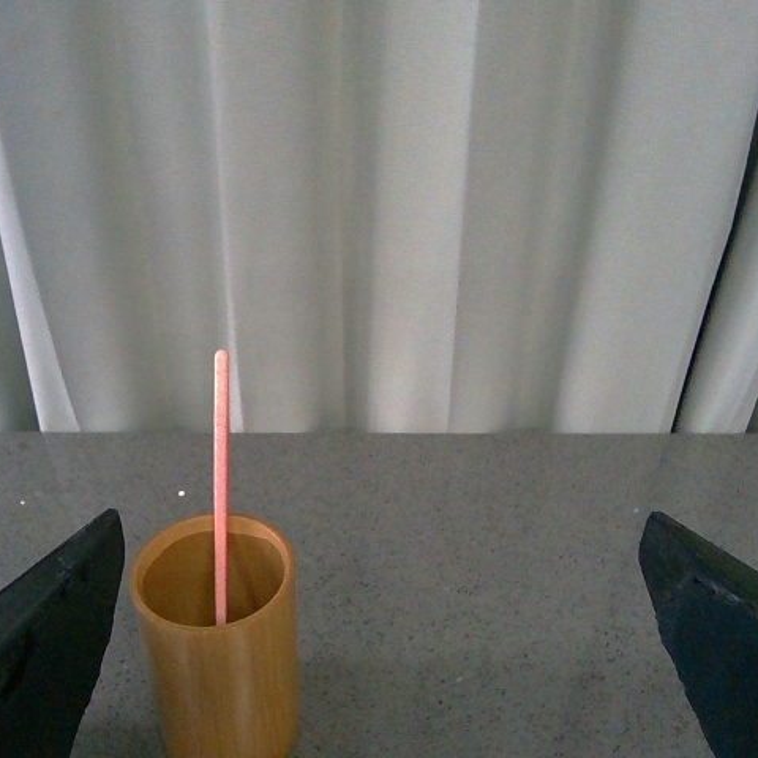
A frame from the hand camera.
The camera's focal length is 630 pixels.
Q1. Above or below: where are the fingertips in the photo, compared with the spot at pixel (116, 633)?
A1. The fingertips appear above the spot at pixel (116, 633) in the photo.

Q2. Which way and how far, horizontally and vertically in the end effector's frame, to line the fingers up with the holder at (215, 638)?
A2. Go 5.4 cm to the left and 16.5 cm down.

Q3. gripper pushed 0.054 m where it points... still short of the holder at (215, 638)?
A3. Yes

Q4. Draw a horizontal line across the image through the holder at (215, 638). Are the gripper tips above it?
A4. Yes.

